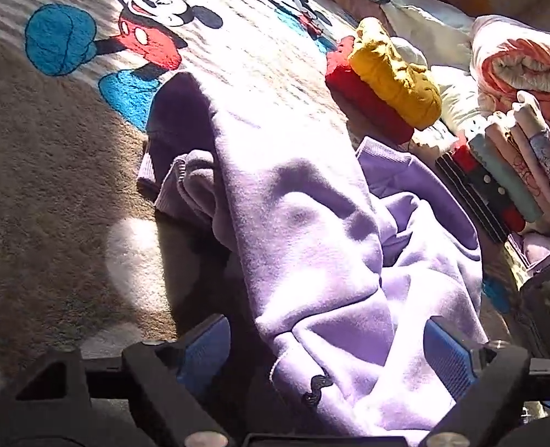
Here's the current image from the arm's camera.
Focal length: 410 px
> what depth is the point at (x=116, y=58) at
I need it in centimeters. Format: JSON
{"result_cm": 34.7}
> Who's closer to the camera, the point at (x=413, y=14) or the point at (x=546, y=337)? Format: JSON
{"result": "point at (x=546, y=337)"}
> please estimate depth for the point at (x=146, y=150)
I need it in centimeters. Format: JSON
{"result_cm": 31.0}
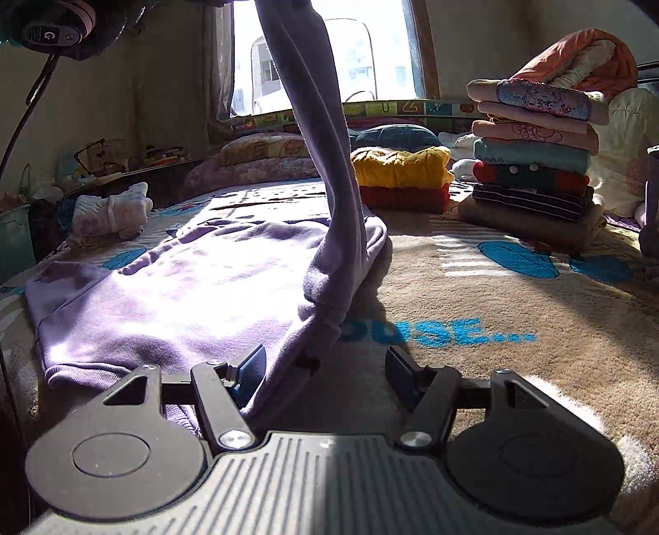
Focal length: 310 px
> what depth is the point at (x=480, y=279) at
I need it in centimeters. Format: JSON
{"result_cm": 26.5}
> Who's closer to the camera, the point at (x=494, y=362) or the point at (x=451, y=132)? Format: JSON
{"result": "point at (x=494, y=362)"}
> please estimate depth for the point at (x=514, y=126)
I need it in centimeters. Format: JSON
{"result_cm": 34.0}
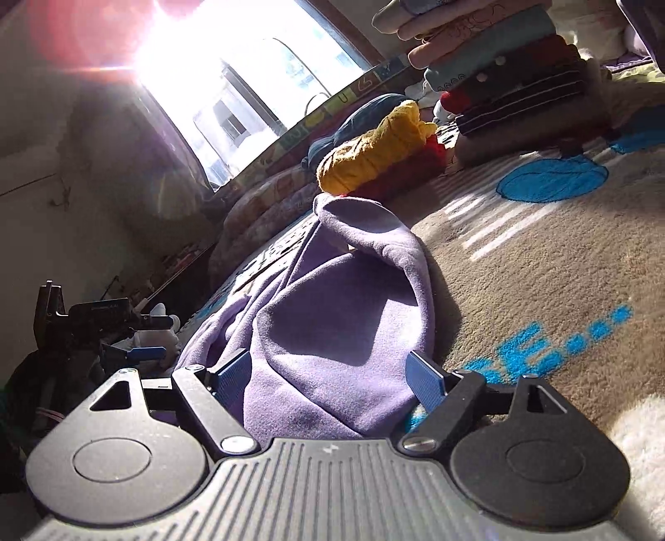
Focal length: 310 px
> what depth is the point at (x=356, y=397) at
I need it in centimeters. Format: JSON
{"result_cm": 14.4}
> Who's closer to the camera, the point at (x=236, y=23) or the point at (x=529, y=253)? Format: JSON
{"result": "point at (x=529, y=253)"}
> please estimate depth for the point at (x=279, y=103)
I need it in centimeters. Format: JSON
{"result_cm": 166.4}
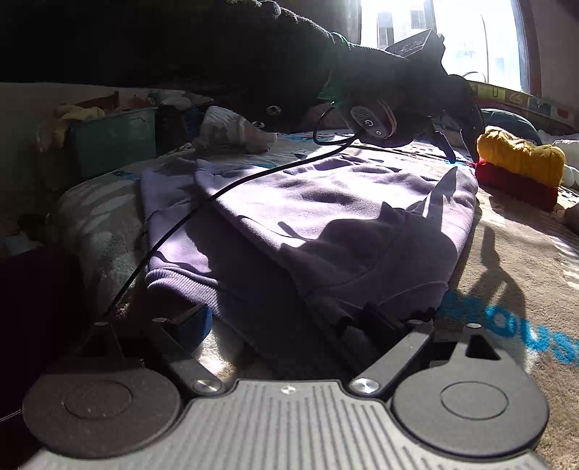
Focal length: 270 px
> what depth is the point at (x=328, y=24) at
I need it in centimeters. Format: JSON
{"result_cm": 144.8}
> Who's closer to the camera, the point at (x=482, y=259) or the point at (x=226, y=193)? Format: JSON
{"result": "point at (x=482, y=259)"}
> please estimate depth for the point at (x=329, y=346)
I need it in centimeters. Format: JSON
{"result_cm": 13.3}
